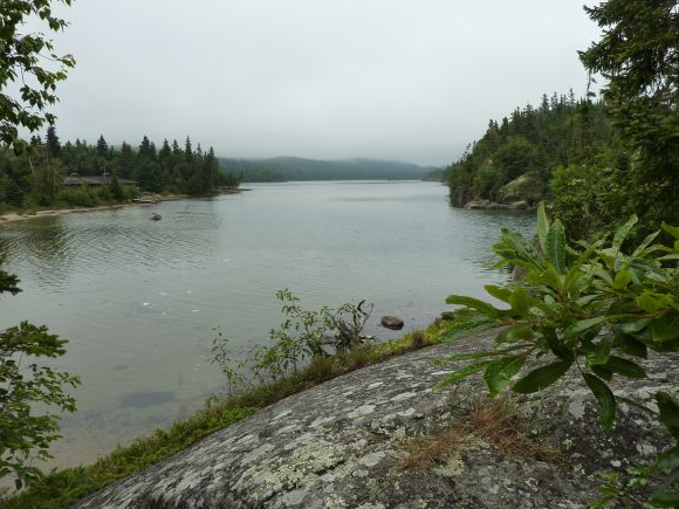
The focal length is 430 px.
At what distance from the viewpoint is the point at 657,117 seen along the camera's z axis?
6.86m

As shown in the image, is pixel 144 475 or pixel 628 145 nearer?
pixel 144 475

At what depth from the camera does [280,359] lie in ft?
33.3

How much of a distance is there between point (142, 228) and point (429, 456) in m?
58.2

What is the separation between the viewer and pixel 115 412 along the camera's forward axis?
11770mm

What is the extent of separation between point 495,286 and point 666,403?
511mm

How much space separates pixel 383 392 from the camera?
13.8ft

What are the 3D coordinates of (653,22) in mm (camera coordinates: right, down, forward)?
(5943, -4381, 8045)

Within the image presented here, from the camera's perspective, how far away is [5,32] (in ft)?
11.5

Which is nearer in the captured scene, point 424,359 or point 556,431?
point 556,431

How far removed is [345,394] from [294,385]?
4383 millimetres

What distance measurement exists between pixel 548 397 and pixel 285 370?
301 inches

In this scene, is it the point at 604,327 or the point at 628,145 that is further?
the point at 628,145

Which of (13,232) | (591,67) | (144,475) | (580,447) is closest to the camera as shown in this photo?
(580,447)

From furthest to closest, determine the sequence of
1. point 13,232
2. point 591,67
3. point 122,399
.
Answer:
point 13,232
point 122,399
point 591,67

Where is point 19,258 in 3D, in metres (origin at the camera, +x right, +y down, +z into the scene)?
(-26.73, 0.29, 36.27)

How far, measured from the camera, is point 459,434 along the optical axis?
9.88ft

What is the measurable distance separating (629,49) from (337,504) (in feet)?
30.0

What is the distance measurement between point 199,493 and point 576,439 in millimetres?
2669

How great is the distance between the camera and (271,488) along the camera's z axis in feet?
9.40

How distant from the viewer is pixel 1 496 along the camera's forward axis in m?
7.43

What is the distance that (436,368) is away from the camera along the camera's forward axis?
15.4ft

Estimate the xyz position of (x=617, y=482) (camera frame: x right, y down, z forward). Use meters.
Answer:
(1.68, 1.38, 2.59)
